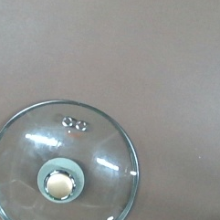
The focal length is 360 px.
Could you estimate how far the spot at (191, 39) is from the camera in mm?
about 558 millimetres
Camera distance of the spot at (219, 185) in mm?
about 582 millimetres
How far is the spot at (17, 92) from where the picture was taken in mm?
about 540 millimetres
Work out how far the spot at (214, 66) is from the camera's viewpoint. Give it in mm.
about 565 millimetres
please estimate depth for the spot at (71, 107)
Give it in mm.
about 549 millimetres
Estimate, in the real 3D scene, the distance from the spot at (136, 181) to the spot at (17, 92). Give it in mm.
about 234 millimetres
